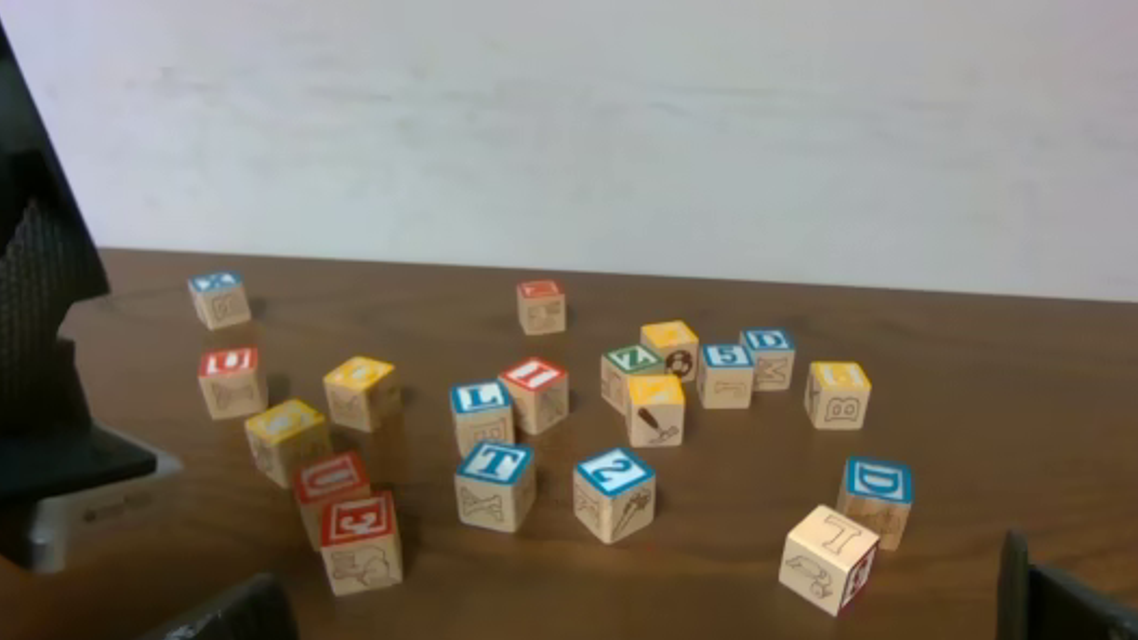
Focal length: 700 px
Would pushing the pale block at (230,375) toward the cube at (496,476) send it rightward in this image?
yes
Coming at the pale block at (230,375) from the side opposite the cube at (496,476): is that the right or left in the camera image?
left
